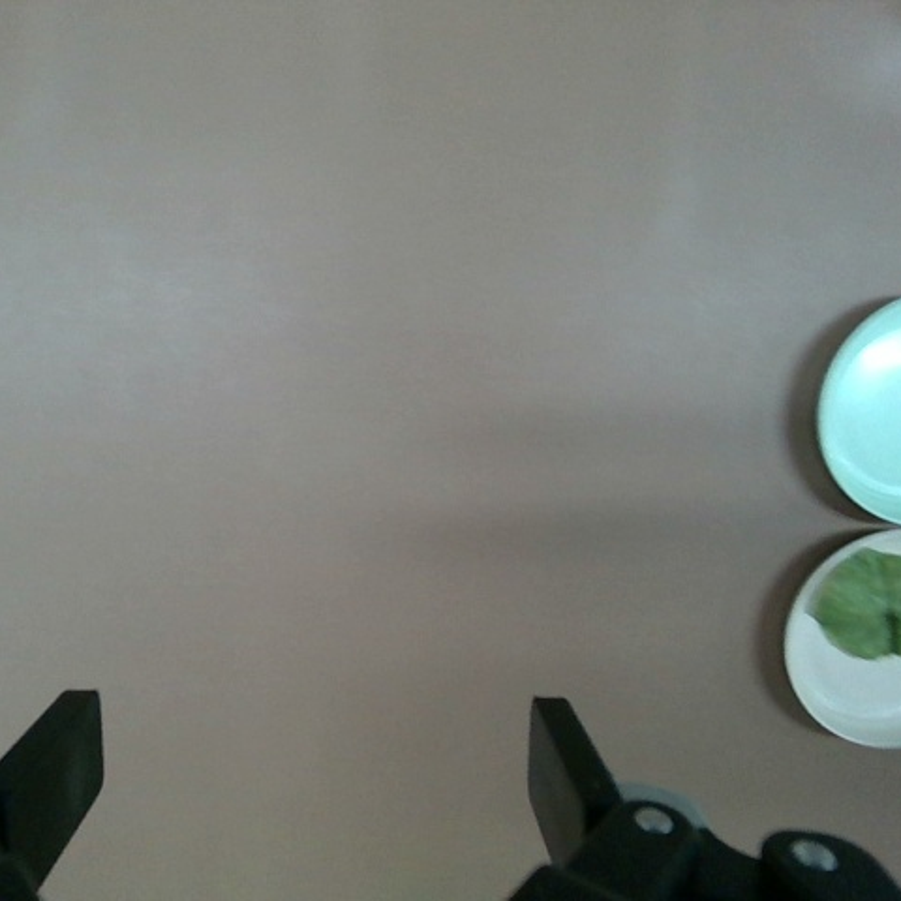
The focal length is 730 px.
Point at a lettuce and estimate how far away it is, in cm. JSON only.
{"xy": [883, 609], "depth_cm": 63.4}
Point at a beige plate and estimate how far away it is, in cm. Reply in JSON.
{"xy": [866, 710], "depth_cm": 65.4}
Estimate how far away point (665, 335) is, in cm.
61.5
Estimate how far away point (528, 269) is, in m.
0.605
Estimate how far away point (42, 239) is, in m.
0.588
